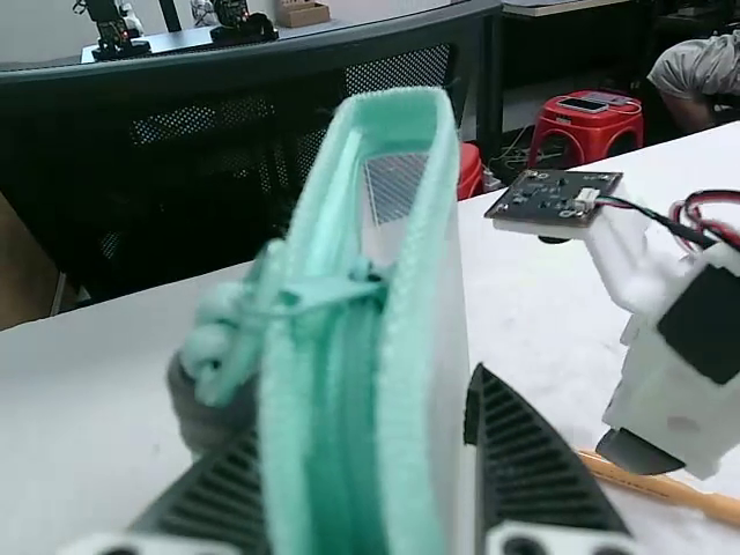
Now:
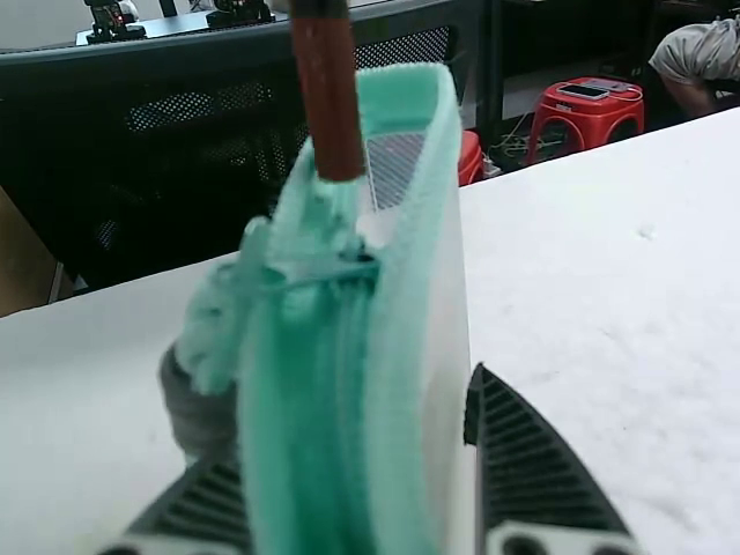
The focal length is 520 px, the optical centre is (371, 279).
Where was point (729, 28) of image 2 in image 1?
[727, 43]
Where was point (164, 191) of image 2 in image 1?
[169, 203]
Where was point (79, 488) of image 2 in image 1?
[82, 498]
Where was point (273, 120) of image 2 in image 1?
[276, 134]
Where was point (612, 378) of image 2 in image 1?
[611, 390]
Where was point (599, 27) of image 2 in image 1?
[598, 41]
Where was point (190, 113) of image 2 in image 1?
[191, 126]
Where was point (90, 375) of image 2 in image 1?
[94, 385]
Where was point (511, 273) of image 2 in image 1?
[511, 285]
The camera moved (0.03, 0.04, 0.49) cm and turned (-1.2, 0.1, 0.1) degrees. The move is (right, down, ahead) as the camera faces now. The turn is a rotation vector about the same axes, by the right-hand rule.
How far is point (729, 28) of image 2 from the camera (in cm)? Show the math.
Same point in image 1: (727, 43)
Lens distortion: small
Corrected for the turn = (727, 43) rotated by (1.2, -0.1, -0.1) degrees = (729, 29)
Disparity in y = 29 − 28 = 1 px, too small to triangulate
Depth by eye ≈ 128.2 cm
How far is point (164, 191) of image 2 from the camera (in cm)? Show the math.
Same point in image 1: (169, 203)
Lens distortion: small
Corrected for the turn = (169, 203) rotated by (1.2, -0.1, -0.1) degrees = (167, 192)
Disparity in x = 167 − 164 = 3 px, too small to triangulate
Depth by eye ≈ 50.2 cm
